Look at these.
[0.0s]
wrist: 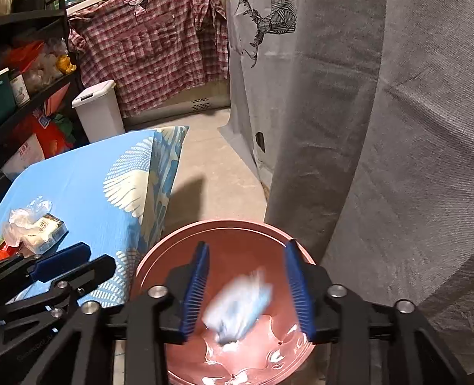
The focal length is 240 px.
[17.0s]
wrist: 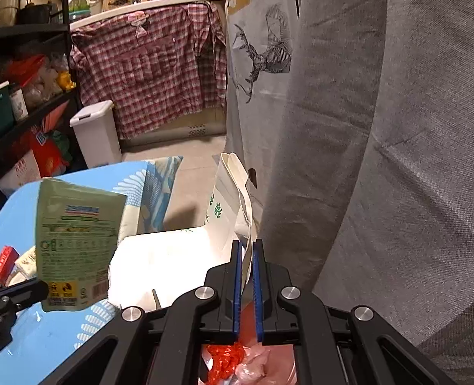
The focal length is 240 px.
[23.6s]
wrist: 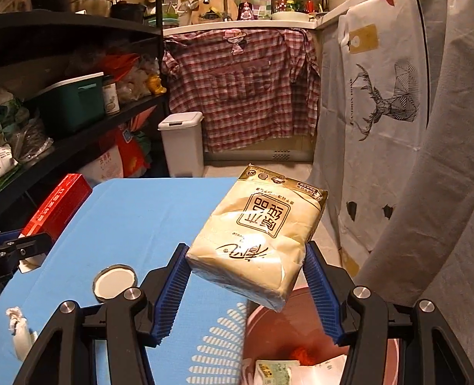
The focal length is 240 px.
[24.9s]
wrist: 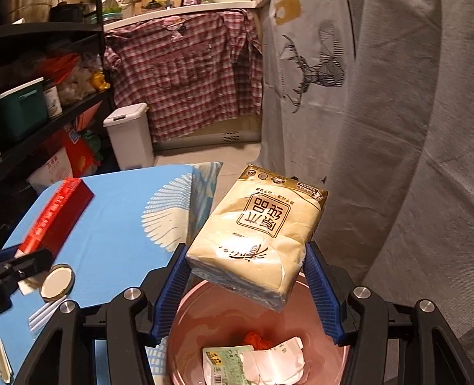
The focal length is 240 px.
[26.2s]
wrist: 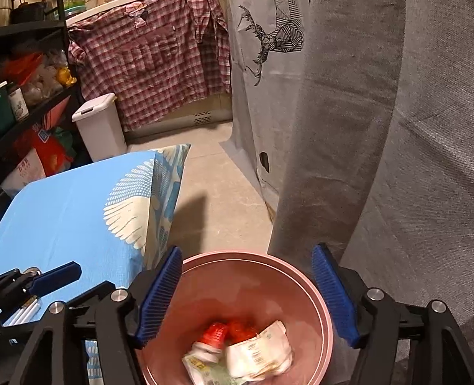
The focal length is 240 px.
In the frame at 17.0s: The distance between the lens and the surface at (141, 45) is 932 mm.
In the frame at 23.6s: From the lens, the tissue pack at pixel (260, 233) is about 116 mm away.
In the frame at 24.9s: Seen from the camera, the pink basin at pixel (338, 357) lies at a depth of 247 mm.
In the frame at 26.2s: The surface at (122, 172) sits 468 mm from the camera.
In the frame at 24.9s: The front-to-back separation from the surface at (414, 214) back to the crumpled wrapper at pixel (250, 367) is 145 mm.
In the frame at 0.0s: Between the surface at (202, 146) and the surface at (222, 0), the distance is 745 mm.
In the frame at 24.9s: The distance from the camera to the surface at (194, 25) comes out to 940 mm.
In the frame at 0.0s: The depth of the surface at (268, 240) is 341 mm.
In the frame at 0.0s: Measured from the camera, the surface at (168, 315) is 70 mm away.
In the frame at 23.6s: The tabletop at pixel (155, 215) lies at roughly 479 mm from the camera.
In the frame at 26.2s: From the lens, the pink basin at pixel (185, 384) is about 280 mm away.
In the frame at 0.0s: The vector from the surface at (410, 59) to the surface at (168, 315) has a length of 234 mm.
